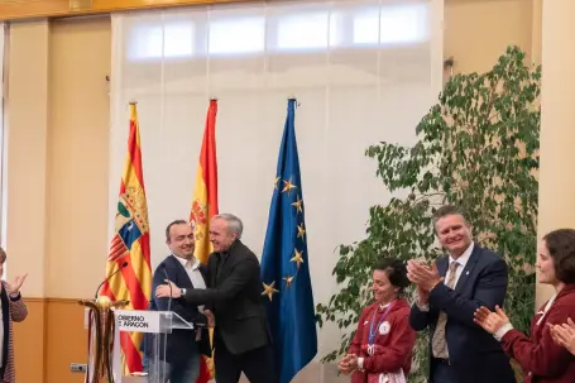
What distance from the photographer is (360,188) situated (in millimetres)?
7261

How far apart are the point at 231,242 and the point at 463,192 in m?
1.66

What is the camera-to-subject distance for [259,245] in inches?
293

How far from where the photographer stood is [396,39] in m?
7.37

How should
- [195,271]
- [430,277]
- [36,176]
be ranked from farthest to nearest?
[36,176], [195,271], [430,277]

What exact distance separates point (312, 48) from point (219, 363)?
317 centimetres

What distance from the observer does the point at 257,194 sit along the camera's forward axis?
744 centimetres

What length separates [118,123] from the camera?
7.84 metres

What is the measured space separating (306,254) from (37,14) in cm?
371

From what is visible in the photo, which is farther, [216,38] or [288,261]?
[216,38]

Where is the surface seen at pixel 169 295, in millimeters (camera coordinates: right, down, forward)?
(-646, 569, 4792)

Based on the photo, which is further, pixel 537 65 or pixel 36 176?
pixel 36 176

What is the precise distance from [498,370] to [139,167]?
367 cm

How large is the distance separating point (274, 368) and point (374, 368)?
3.87 feet

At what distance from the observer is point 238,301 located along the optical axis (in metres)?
5.28

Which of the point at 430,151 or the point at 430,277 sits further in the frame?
the point at 430,151

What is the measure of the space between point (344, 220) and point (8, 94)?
3.44m

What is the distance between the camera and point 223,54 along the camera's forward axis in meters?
7.70

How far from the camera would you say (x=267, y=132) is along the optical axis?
24.6 feet

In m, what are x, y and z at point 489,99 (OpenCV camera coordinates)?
(1.35, -0.61, 6.26)

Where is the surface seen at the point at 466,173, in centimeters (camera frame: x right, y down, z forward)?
(119, -11, 612)

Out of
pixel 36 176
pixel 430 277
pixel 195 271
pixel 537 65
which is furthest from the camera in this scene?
pixel 36 176

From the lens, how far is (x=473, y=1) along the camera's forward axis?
739 cm
